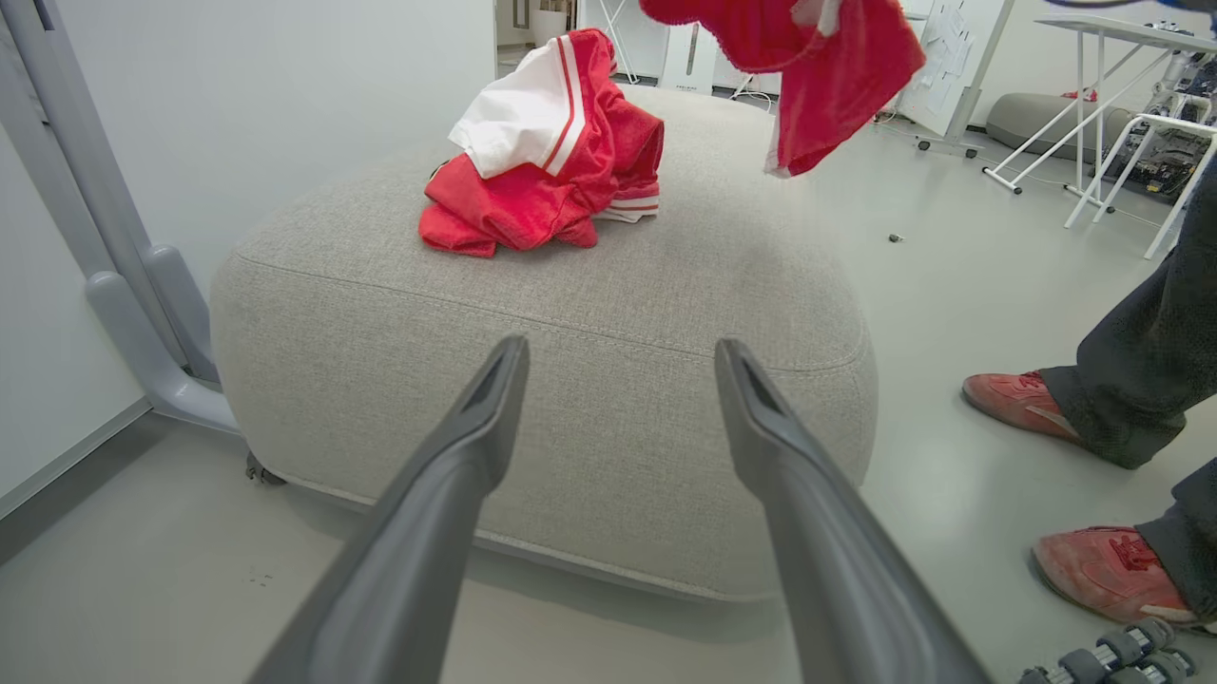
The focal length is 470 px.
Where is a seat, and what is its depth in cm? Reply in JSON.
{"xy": [570, 380], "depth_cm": 30.9}
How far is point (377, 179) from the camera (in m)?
0.428
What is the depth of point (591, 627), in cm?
45.2
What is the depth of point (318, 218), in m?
0.375
